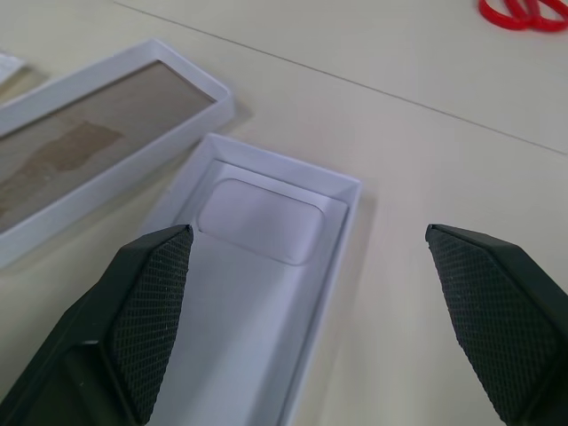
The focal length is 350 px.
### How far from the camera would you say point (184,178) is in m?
0.219 m.

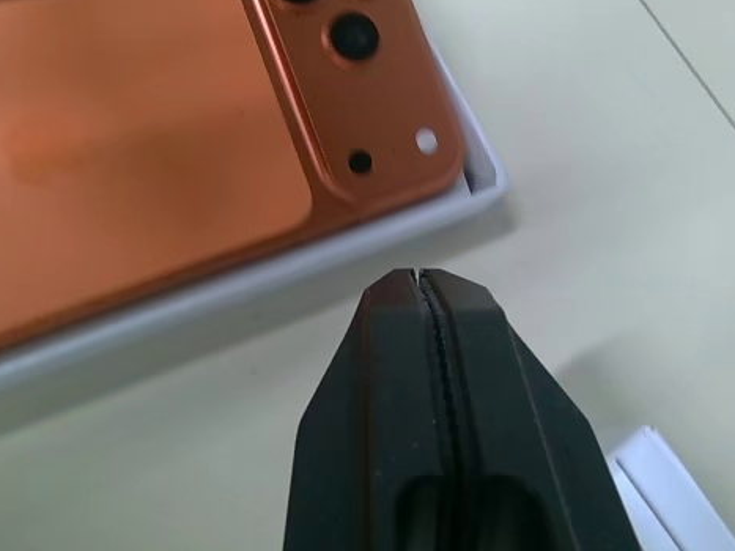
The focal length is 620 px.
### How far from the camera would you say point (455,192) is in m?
0.181 m.

